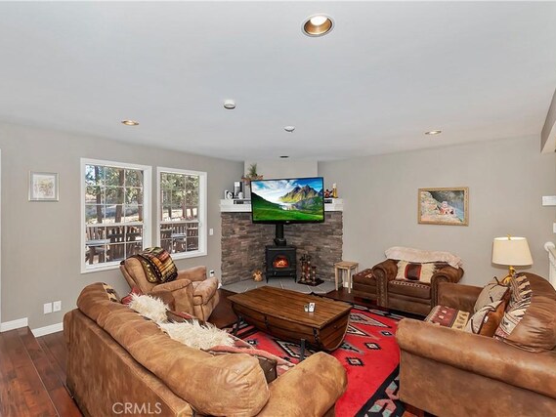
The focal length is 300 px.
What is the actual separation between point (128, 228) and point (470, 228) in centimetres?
515

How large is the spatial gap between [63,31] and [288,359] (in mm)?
3100

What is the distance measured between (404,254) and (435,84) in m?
3.20

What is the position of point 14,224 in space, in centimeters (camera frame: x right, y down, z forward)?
(-300, 18, 333)

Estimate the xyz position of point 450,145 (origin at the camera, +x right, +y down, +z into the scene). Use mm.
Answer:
(2652, -975, 4626)

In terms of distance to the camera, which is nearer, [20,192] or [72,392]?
[72,392]

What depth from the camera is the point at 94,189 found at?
406 cm

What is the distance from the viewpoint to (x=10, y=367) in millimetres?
2549

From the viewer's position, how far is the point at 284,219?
5765 millimetres

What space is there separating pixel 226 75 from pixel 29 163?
2853mm

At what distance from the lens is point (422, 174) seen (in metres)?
4.96

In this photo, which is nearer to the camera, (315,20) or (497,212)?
(315,20)

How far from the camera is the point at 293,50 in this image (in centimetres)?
186

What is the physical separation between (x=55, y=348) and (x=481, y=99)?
16.1 ft

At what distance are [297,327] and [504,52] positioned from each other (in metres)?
2.66

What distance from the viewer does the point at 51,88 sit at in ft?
7.78

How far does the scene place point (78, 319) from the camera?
6.86 feet

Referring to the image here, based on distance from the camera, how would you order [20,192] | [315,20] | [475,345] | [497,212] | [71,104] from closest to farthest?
[315,20], [475,345], [71,104], [20,192], [497,212]

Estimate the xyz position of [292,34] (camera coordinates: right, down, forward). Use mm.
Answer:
(81, -986, 1689)

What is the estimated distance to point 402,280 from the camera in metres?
4.53

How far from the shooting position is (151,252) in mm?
4034

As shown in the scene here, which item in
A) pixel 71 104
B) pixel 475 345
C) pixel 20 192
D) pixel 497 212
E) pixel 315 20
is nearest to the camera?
pixel 315 20

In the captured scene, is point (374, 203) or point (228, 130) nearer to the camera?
point (228, 130)
